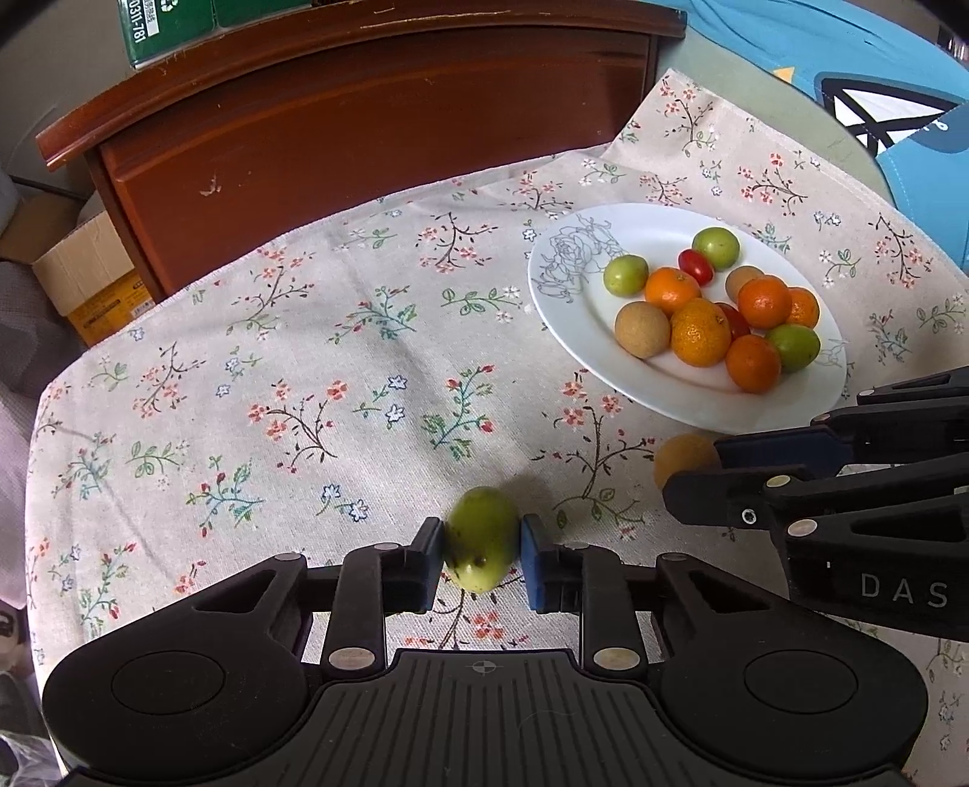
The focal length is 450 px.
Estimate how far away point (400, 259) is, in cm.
27.3
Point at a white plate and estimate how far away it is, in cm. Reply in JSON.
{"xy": [570, 255], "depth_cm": 26.1}
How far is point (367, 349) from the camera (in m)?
0.229
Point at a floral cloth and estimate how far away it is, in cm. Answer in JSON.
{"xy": [321, 395], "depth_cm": 21.4}
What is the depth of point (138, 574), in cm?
15.8
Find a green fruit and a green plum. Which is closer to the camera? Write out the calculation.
Green fruit: pixel (482, 548), depth ≈ 13.9 cm
Green plum: pixel (718, 244), depth ≈ 24.9 cm
Compare the depths: 13.9 < 24.9
Answer: green fruit
